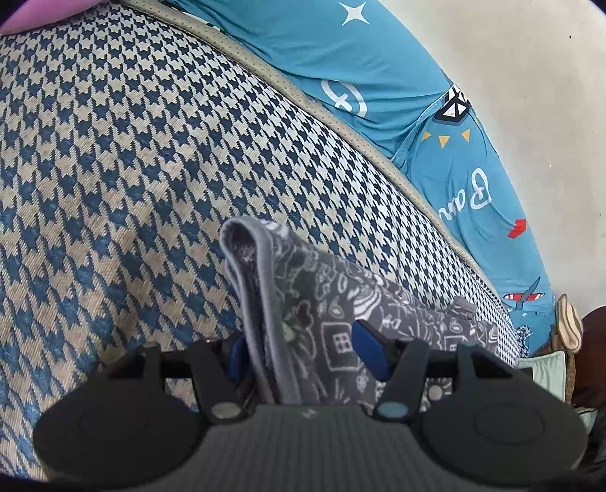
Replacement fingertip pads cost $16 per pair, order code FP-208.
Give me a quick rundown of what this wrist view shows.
A dark gripper with blue-tipped fingers is at the bottom of the frame, over a folded grey cloth with white line drawings. The cloth lies on a patterned woven cover, with bright blue printed fabric along the far edge. A plain pale wall fills the upper right.
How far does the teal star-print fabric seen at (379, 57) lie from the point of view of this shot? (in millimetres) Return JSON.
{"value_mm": 303}
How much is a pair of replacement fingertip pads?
A pair of replacement fingertip pads costs $16.
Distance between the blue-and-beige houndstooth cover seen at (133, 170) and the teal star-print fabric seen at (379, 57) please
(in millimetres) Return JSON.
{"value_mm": 337}
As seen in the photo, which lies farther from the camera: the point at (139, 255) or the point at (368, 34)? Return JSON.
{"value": "point at (368, 34)"}
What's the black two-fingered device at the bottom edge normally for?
Gripping and picking up objects
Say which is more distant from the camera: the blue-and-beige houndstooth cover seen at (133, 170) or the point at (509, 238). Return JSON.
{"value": "point at (509, 238)"}
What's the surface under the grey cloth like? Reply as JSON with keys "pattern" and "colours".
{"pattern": "houndstooth", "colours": ["blue", "beige"]}
